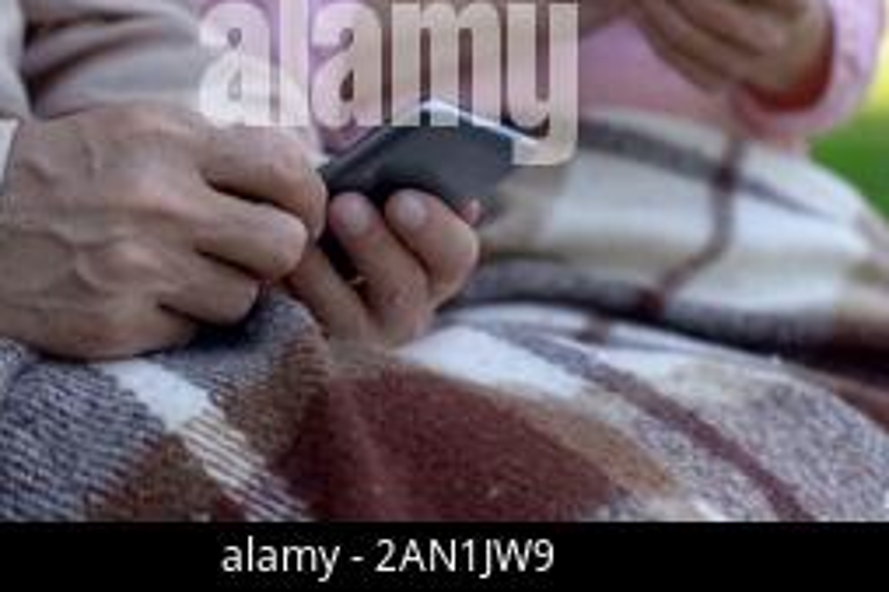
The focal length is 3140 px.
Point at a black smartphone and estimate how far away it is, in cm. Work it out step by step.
Location: (425, 162)
Opposite edges: (330, 190), (526, 134)
Apparent size = sqrt((526 - 330)^2 + (190 - 134)^2) = 204 px
True size: about 8.2 cm
Depth = focal length * true size / apparent size = 3140 * 8.2 / 204 = 126.2 cm
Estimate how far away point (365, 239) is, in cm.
130.4
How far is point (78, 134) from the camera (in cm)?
124.2
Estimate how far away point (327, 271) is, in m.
1.317
